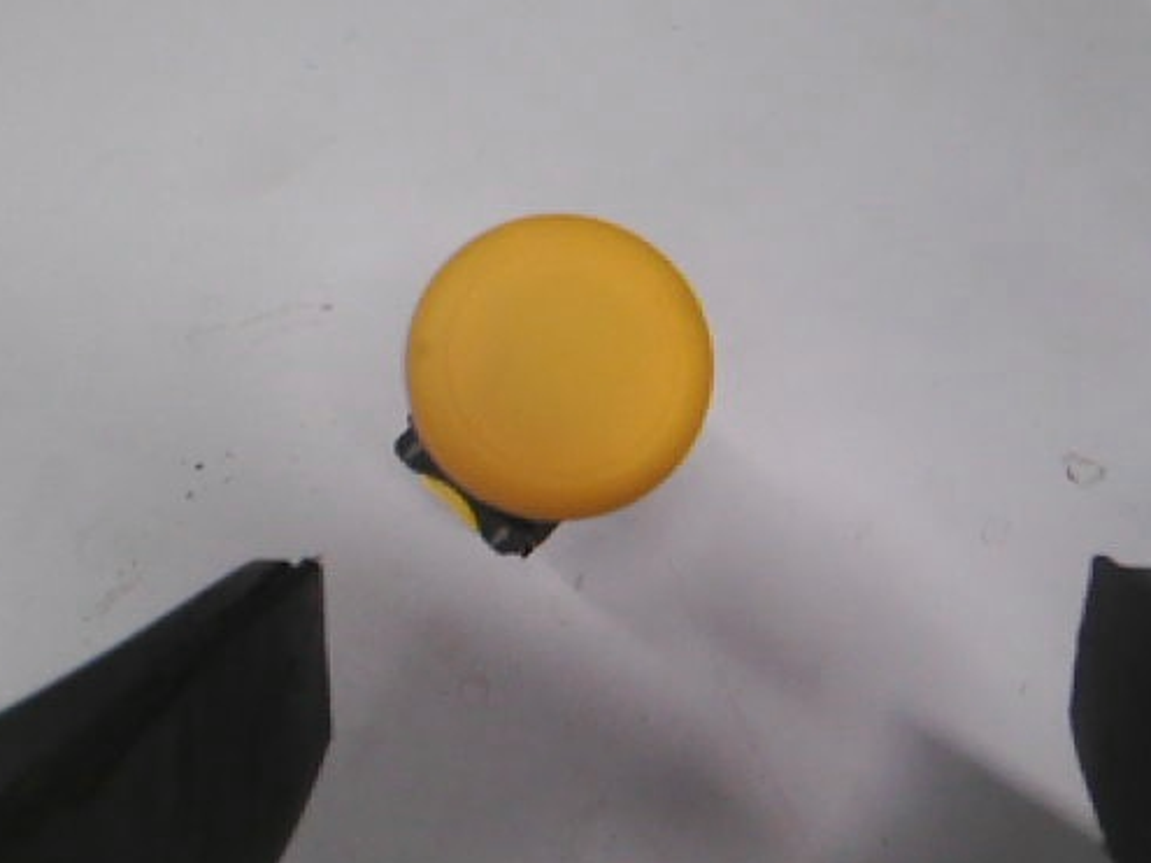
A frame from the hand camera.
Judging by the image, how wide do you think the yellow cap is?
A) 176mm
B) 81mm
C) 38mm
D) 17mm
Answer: C
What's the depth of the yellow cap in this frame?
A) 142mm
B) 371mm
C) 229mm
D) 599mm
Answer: A
